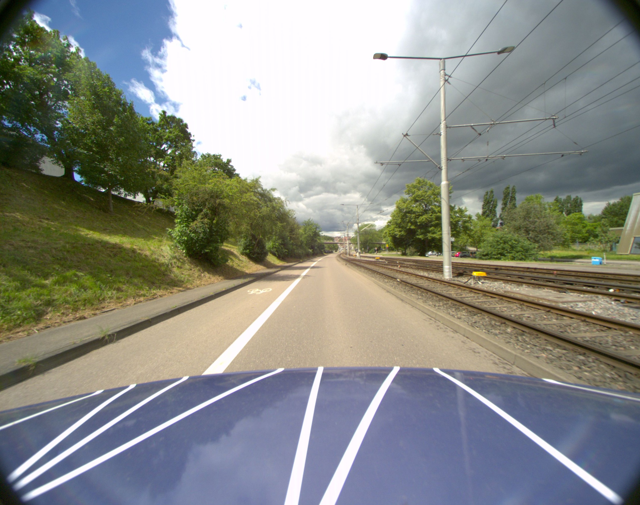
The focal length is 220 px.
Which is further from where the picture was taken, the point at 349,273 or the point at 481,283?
the point at 349,273

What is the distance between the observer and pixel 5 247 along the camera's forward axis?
5.98m

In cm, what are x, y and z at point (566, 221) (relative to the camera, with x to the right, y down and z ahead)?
(4148, -561, 3800)

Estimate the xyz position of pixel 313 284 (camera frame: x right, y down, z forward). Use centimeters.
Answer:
(-39, 158, 1195)

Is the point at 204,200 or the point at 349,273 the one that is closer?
the point at 204,200

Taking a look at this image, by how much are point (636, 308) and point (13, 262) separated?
1519 cm

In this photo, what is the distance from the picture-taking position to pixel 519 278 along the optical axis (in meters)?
10.0

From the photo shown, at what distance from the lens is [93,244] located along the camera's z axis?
28.3 feet

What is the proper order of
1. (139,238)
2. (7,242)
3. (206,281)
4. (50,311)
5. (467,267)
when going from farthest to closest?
1. (467,267)
2. (139,238)
3. (206,281)
4. (7,242)
5. (50,311)

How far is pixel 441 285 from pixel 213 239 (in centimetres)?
1195

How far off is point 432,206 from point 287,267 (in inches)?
1112

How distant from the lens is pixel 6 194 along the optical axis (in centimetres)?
1078

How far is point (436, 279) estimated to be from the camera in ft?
39.0

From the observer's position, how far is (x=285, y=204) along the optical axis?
69.4 feet

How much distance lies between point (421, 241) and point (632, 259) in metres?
28.1

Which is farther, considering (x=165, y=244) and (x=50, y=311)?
(x=165, y=244)

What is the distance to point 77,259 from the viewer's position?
7.10 metres

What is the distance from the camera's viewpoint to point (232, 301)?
818 cm

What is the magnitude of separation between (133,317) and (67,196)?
1581 centimetres

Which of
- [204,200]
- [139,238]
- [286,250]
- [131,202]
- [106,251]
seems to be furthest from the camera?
[286,250]

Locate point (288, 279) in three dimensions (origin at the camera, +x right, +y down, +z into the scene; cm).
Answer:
(-207, 156, 1409)

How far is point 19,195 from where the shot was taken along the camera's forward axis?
37.4 feet

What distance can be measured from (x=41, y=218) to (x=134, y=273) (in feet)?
20.8
